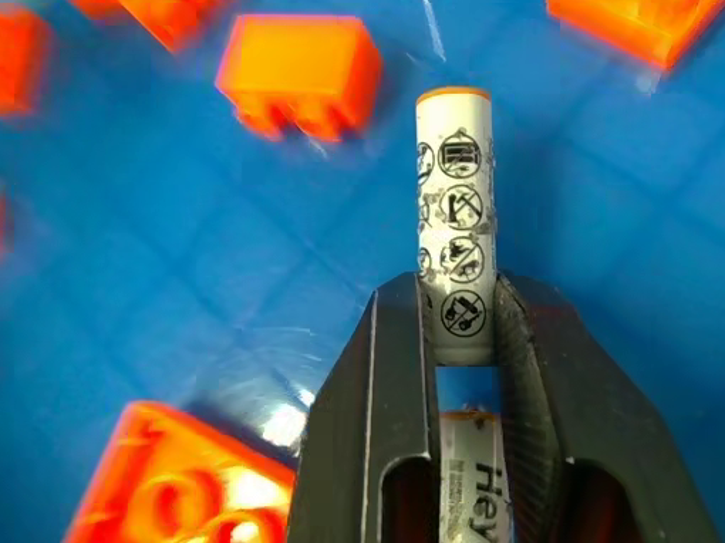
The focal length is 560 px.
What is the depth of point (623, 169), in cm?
11.5
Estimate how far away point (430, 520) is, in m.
0.062
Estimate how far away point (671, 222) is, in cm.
11.0
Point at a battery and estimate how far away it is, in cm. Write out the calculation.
Location: (455, 159)
Edges: (455, 87), (458, 364)
Size in pixels = sqrt((458 - 455)^2 + (364 - 87)^2) = 277 px
Real size ≈ 4.8 cm
Distance from the camera = focal length * real size / size in pixels = 560 * 4.8 / 277 = 9.7 cm
